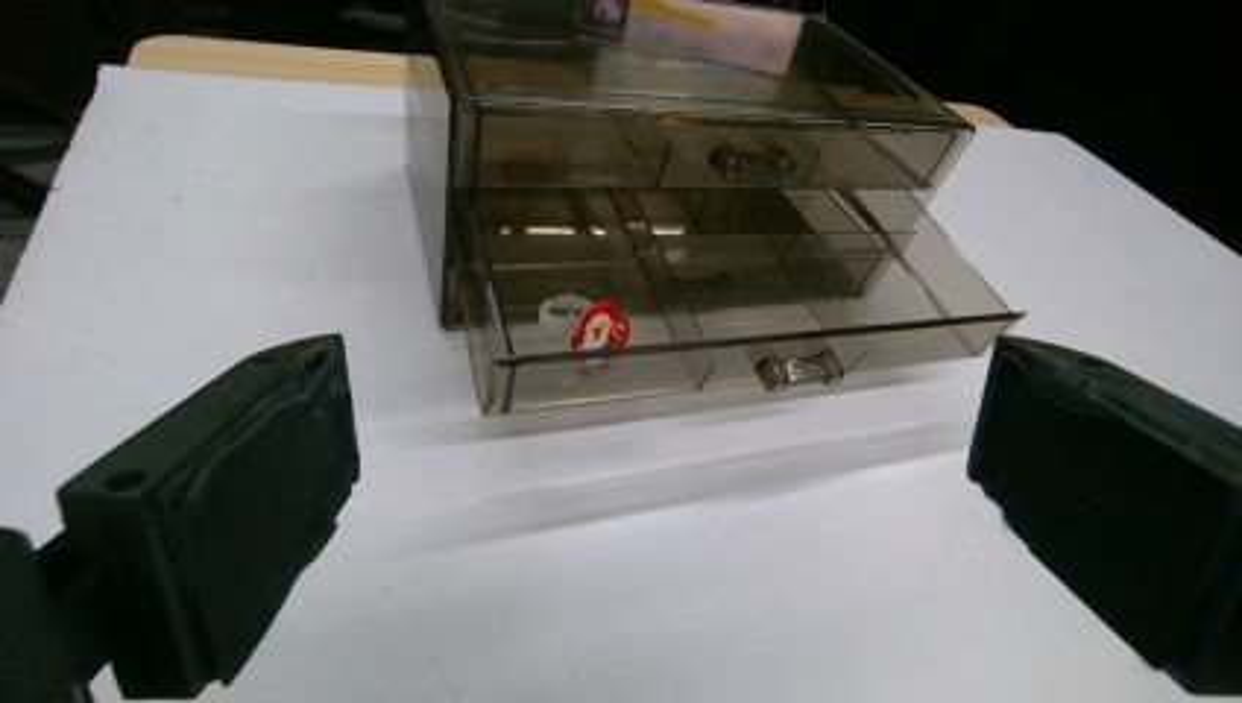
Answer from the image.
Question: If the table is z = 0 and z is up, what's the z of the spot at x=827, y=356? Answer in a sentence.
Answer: It's 5 cm up.

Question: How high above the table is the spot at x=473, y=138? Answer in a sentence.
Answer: Its height is 9 cm.

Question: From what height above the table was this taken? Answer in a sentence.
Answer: It's 20 cm up.

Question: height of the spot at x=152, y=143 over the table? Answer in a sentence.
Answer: It's 0 cm up.

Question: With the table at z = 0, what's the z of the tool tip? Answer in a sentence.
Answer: The drop is 12 cm.

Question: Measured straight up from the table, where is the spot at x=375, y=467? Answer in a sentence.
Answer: Its height is 0 cm.

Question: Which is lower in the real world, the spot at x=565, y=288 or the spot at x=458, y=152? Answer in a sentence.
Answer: The spot at x=565, y=288 is lower.

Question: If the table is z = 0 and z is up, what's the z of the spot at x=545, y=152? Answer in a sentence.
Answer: Its height is 9 cm.

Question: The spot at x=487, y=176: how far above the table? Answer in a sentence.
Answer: It's 8 cm up.

